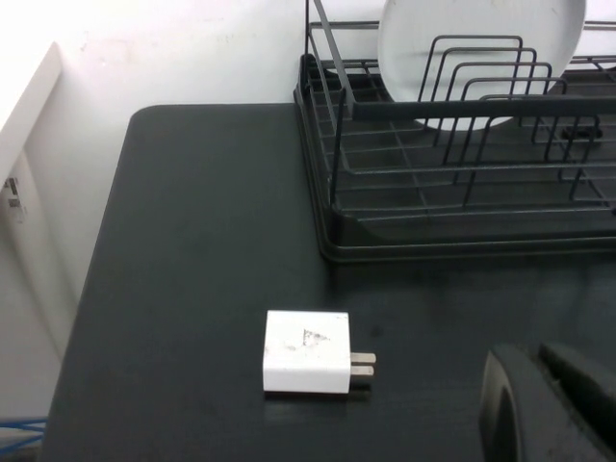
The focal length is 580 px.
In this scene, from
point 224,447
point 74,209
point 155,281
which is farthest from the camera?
point 74,209

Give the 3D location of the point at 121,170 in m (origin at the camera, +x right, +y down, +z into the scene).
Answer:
(-0.184, -0.069, 0.587)

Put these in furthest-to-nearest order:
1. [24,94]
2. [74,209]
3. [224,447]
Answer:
1. [74,209]
2. [24,94]
3. [224,447]

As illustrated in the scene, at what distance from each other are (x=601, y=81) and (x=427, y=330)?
0.468 m

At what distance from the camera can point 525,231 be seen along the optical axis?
47.9 centimetres

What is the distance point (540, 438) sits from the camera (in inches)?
3.04

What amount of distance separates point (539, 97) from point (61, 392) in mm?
375

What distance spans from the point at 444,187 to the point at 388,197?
0.055 m

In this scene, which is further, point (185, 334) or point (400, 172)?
point (400, 172)

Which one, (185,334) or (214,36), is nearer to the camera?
(185,334)

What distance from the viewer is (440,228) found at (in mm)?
482

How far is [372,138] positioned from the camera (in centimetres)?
60.6

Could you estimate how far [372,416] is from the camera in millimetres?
364

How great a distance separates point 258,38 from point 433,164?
26.9 centimetres

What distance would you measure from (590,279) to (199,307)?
0.993ft

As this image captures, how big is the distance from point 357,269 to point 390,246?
32mm

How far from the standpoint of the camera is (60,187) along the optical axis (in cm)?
79.0

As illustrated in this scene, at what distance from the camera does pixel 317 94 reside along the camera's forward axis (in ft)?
2.189

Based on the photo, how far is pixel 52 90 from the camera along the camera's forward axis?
0.702m

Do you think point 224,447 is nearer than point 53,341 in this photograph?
Yes

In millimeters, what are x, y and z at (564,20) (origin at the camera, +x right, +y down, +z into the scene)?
(253, -212, 569)

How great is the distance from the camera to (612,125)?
60.2cm

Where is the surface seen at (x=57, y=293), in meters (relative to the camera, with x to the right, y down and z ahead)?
(-0.348, 0.076, 0.826)
